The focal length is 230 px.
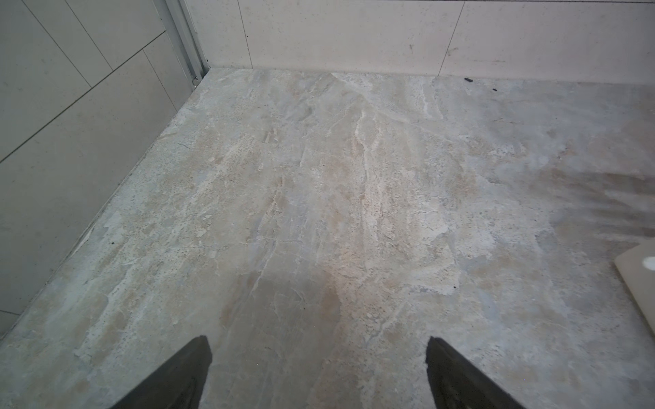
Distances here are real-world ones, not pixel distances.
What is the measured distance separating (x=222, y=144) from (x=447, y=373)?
10.65 inches

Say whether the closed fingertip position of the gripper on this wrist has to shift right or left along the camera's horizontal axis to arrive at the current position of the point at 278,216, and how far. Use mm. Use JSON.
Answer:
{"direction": "left", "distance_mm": 39}

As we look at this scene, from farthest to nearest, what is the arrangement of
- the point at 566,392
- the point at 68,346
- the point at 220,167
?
the point at 220,167
the point at 68,346
the point at 566,392

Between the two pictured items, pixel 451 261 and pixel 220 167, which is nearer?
pixel 451 261

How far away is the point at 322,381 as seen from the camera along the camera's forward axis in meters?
0.140

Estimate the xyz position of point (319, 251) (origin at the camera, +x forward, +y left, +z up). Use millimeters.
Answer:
(185, 2, -33)

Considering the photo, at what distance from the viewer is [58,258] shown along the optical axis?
222mm

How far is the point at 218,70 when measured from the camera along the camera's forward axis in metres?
0.361

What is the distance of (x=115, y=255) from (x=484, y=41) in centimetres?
48.1

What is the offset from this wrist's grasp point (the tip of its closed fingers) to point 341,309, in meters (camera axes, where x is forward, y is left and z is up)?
(0.066, -0.014, -0.017)

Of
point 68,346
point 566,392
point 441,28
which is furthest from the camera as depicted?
point 441,28

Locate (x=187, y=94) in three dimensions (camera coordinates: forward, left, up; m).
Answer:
(0.369, 0.216, 0.171)

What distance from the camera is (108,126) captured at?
261mm

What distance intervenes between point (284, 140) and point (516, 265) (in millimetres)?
238

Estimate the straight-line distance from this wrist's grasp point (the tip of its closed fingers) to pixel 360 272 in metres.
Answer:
0.085

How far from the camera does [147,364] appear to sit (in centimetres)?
14.8

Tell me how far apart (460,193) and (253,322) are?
20.3cm

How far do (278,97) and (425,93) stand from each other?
0.641 ft

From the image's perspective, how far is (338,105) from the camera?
0.296 m

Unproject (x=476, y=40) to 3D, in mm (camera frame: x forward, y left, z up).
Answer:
(312, -210, 214)

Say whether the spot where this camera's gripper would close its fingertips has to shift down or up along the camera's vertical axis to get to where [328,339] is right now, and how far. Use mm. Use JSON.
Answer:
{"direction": "down", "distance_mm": 31}

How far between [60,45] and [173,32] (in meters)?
0.151

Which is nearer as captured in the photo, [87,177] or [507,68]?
[87,177]

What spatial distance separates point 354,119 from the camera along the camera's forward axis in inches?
10.93

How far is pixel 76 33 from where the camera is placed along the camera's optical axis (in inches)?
8.98

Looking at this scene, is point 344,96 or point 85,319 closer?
point 85,319

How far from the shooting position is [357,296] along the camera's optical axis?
0.165 meters
